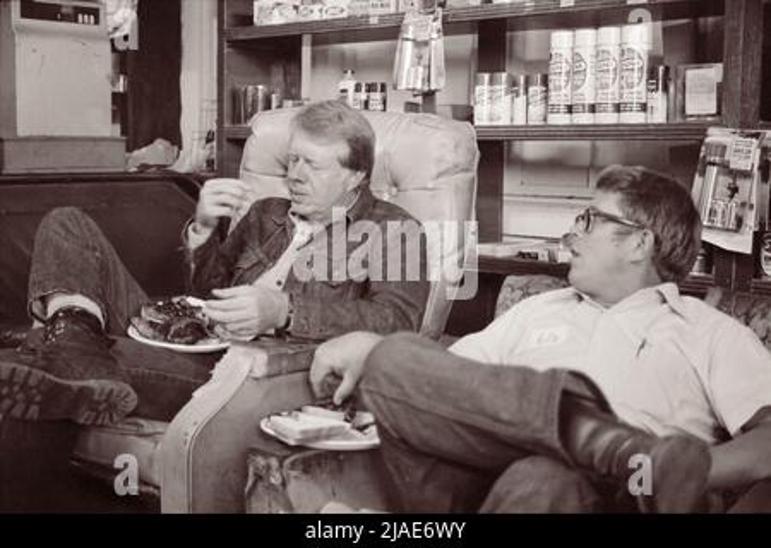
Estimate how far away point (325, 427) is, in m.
1.530
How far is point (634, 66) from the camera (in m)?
2.447
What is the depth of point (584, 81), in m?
2.543
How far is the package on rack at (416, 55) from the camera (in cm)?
275.2
